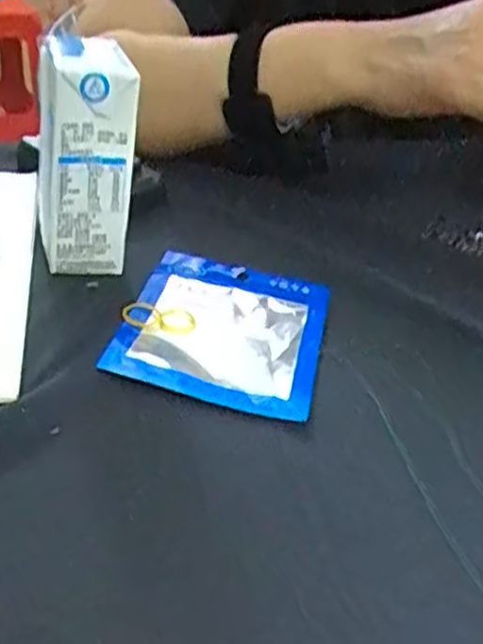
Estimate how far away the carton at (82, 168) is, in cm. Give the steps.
Edges: (88, 37), (88, 275)
Physical size: about 12.8 cm
Apparent size = 275 - 37 = 238 px
Focal length: about 730 px
Depth = focal length * physical size / apparent size = 730 * 12.8 / 238 = 39.3 cm
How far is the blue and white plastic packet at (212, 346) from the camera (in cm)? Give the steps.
Edges: (123, 311), (319, 357)
Physical size: about 10.4 cm
Apparent size = sqrt((319 - 123)^2 + (357 - 311)^2) = 201 px
Depth = focal length * physical size / apparent size = 730 * 10.4 / 201 = 37.8 cm
